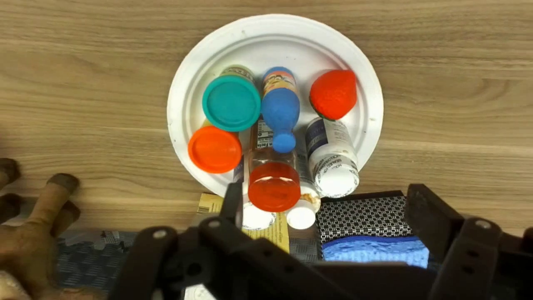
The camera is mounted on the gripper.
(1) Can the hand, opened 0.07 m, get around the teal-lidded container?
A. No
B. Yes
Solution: B
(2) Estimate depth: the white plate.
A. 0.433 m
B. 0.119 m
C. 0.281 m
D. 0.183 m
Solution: C
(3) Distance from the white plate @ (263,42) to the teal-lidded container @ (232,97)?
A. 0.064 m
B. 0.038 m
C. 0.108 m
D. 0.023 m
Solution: A
